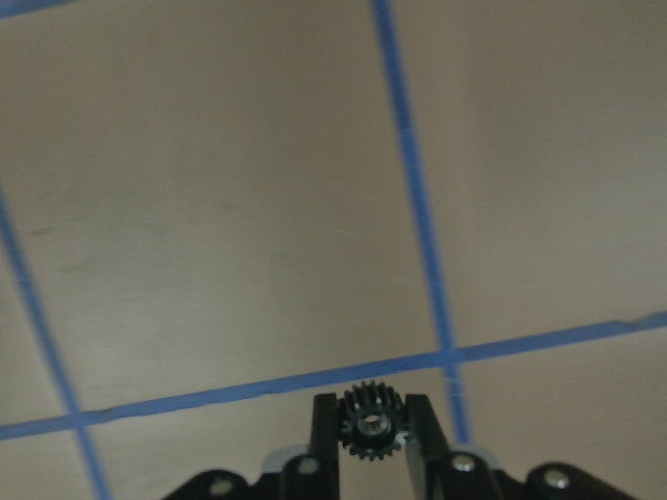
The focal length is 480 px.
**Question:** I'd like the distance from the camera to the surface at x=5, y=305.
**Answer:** The estimated depth of the surface at x=5, y=305 from the camera is 29.1 cm.

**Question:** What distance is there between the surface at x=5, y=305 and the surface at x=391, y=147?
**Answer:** The surface at x=5, y=305 and the surface at x=391, y=147 sit about 24.8 cm from each other.

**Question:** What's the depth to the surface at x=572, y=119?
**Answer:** The range from the camera to the surface at x=572, y=119 is 26.7 cm.

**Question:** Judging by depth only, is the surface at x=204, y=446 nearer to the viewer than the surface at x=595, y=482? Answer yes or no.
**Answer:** No.

